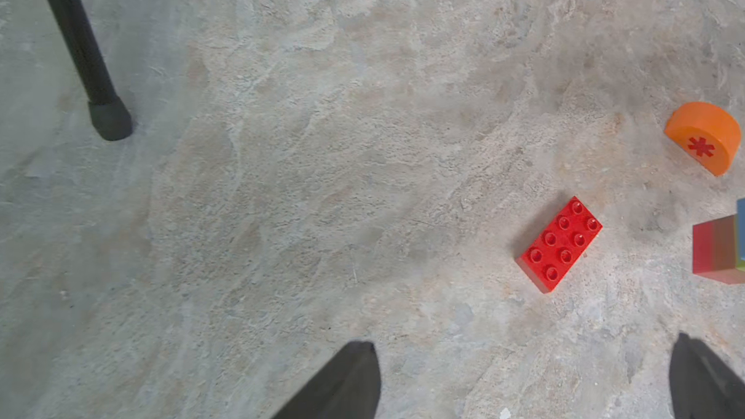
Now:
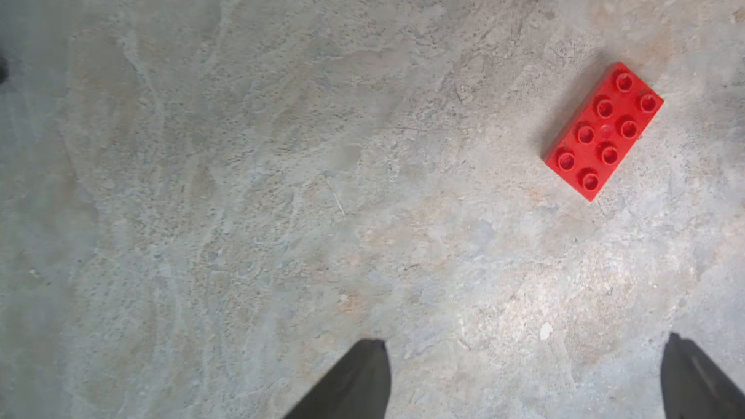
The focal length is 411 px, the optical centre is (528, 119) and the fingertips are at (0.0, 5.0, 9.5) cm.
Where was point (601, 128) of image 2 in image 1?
[560, 236]
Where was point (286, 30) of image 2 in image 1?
[351, 140]
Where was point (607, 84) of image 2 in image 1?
[565, 208]
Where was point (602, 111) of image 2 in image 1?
[562, 225]
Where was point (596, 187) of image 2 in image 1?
[556, 279]
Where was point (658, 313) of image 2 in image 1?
[598, 410]
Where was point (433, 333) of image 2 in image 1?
[406, 405]
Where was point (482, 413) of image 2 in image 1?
out of view
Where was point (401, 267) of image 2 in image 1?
[391, 336]
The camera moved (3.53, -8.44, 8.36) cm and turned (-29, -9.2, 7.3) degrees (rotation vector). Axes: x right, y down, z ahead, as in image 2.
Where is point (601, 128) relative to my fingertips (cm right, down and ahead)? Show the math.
Match in image 1: (560, 236)
Lens distortion: small, but non-square pixels can throw off triangulation
Depth by eye ≈ 21.0 cm
Right of the camera = (x - centre x) * depth / focal length = (601 - 528) * 21.0 / 411 = 3.7 cm
Down from the camera = (y - centre y) * depth / focal length = (128 - 119) * 21.0 / 411 = 0.5 cm
From the fingertips = (right, down, depth) - fingertips = (3.7, 0.5, 21.0) - (0.0, 5.0, 9.5) = (3.7, -4.5, 11.5) cm
Between the fingers? no
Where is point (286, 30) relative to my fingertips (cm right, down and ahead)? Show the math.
Match in image 1: (351, 140)
Lens distortion: small
Corrected for the turn = (351, 140) rotated by (29, 9.2, -7.3) degrees = (404, -56)
Shift in x = 404 - 286 = 118 px
Pixels from centre = 404 - 528 = -124 px
Depth = (focal length * move right - pixels from centre * move ahead) / shift = (411 * 3.53 - (-124) * 8.36) / 118 = (1450.83 - (-1036.64)) / 118 = 2487.47 / 118 = 21.1 cm
Right of the camera ≈ -12.4 cm
Down from the camera ≈ -4.3 cm
From the fingertips = (right, down, depth) - fingertips = (-12.4, -4.3, 21.1) - (0.0, 5.0, 9.5) = (-12.4, -9.3, 11.6) cm
Between the fingers? no
